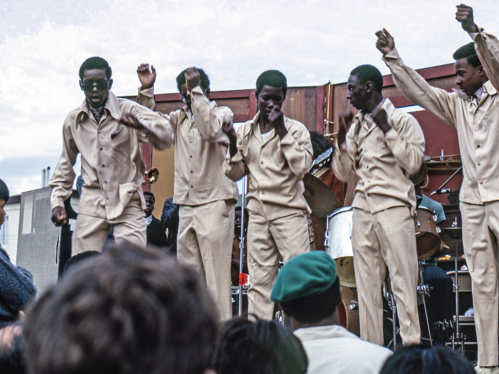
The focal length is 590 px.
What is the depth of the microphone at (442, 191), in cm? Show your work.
Edge pixels: (430, 194), (451, 190)
Actual span parallel to the image plane ≈ 27.7 cm
Apparent span = √((451 - 430)² + (194 - 190)²) = 21 px
Distance = focal length × actual span / apparent span = 590 × 27.7 / 21 = 778.2 cm
